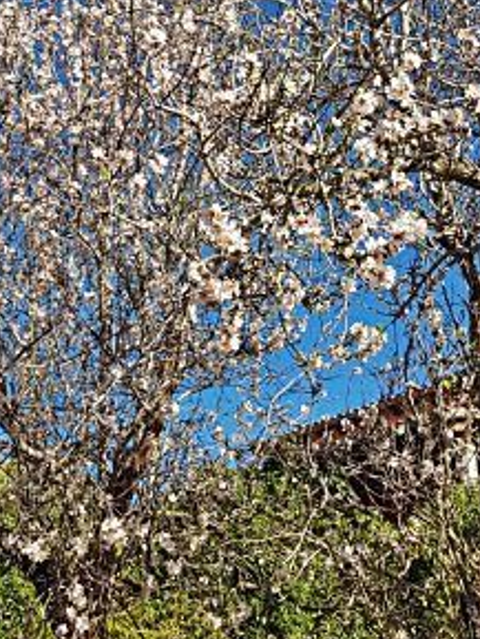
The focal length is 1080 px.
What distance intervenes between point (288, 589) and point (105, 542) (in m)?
2.11

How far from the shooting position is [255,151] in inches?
159

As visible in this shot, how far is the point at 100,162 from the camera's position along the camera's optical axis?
5.60 m

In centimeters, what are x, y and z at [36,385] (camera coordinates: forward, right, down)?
(550, -103, 33)

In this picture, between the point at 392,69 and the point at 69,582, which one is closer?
the point at 392,69

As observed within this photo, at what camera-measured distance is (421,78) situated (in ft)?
14.8

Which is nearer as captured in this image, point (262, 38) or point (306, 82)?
point (306, 82)

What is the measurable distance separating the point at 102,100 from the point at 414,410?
2.39 metres

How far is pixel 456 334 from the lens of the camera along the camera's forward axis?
17.2ft

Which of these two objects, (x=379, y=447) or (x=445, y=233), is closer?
(x=445, y=233)

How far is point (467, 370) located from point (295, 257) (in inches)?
36.9

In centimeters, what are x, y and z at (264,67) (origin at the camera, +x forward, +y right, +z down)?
(458, 11, -108)

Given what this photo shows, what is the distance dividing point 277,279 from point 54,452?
5.29 feet

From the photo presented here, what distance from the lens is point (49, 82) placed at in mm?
6409

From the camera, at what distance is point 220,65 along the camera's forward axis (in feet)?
19.4

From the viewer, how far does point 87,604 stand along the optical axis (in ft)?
17.2

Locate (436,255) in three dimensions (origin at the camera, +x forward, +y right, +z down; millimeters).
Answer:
(5219, 917, -311)

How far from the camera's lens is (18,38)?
6.41 metres

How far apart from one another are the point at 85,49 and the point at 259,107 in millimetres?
2401

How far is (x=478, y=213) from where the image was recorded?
535 cm

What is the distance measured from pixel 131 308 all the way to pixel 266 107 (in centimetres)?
185
